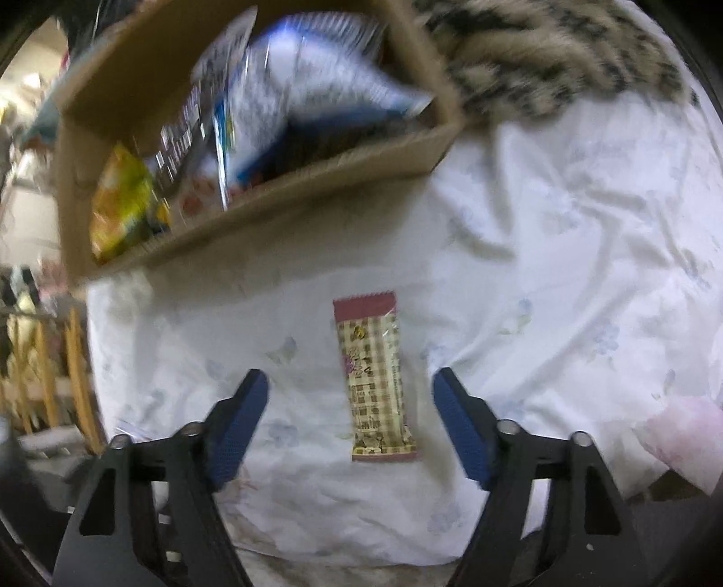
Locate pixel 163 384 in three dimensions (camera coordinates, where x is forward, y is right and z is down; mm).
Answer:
(202, -169, 77)

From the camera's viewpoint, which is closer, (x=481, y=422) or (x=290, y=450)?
(x=481, y=422)

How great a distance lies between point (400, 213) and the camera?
0.16 metres

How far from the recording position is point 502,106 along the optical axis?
11.8 centimetres

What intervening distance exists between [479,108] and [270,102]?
0.396 ft

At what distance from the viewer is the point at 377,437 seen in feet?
0.47

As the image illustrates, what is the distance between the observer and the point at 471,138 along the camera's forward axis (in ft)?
0.49

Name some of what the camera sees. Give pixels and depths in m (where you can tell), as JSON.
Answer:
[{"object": "checked snack bar", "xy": [375, 379], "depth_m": 0.149}, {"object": "fuzzy striped blanket", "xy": [565, 59]}, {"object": "wooden rail", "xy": [77, 361]}, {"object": "yellow bag", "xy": [122, 203], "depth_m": 0.148}, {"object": "flowered sheet", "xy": [565, 249], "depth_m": 0.126}, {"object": "cardboard box", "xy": [271, 203]}]

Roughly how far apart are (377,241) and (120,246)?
0.601ft

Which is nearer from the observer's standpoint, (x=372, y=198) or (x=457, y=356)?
(x=457, y=356)

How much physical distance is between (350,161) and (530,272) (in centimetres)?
11.4

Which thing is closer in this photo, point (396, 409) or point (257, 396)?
point (257, 396)

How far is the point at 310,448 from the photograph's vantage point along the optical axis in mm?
159

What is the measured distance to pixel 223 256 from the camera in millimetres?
193

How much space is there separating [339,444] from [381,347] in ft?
0.22

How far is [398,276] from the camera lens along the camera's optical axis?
15.7 cm

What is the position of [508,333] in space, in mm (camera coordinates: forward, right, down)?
(132, 85, 18)

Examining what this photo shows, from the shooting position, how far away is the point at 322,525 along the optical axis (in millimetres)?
147
